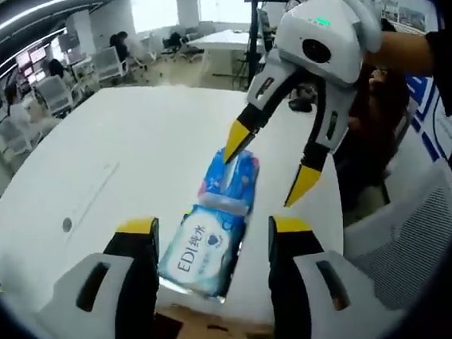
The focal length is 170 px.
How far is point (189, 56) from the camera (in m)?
3.829
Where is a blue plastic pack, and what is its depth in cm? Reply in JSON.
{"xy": [235, 199], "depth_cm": 26.9}
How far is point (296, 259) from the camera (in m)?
0.055
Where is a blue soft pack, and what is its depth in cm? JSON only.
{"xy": [198, 263], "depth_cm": 18.5}
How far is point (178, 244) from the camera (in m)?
0.207
